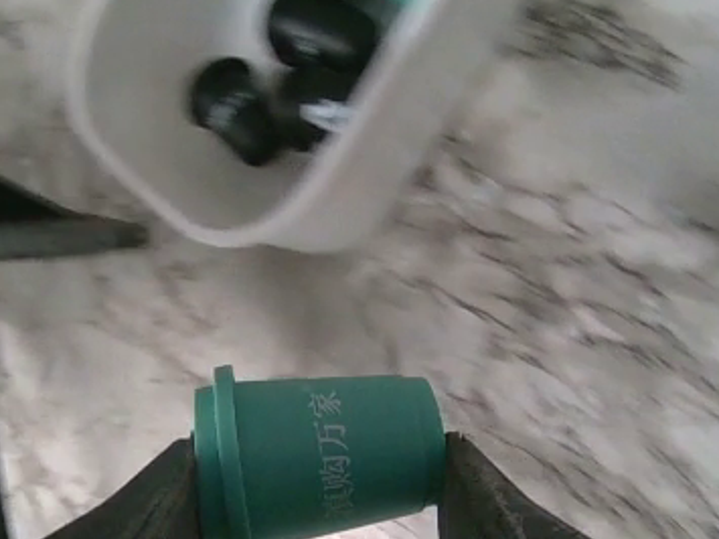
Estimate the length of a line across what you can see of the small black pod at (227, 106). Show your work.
Real size ≈ 4.6 cm
Edges: (208, 66), (255, 165)
Apparent size = √((255 − 208)² + (165 − 66)²) = 110 px
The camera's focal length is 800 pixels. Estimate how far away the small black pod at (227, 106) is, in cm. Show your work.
Depth = focal length × real size ÷ apparent size = 800 × 4.6 ÷ 110 = 33.5 cm
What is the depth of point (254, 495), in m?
0.129
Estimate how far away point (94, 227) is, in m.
0.166
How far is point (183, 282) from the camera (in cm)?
38.1
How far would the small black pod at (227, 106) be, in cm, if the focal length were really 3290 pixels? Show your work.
Depth = focal length × real size ÷ apparent size = 3290 × 4.6 ÷ 110 = 137.6 cm
